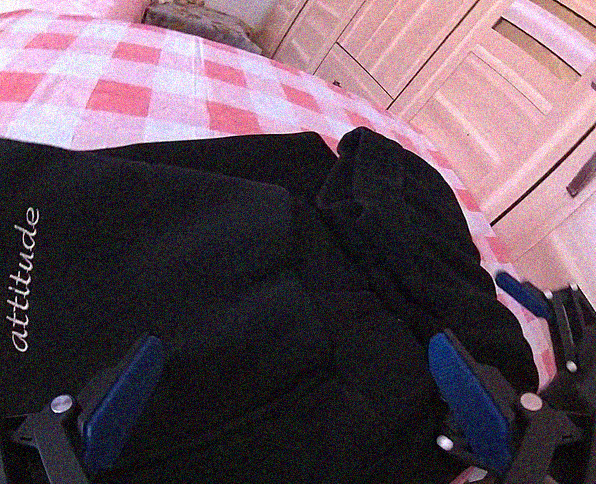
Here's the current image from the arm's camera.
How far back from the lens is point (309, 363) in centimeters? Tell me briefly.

Point (309, 363) sits about 14.1 centimetres away.

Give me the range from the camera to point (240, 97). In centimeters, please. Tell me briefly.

Close to 33.6 centimetres.

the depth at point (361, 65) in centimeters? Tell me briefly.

Looks like 84.8 centimetres.

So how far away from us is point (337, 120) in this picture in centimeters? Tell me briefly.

Close to 43.5 centimetres.

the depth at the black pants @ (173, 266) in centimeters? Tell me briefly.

14.2 centimetres or so.

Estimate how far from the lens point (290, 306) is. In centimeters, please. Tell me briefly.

Its depth is about 15.1 centimetres.

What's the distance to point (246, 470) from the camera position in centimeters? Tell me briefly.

I'd say 10.3 centimetres.

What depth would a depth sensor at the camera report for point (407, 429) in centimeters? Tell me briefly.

The camera is 14.9 centimetres from point (407, 429).

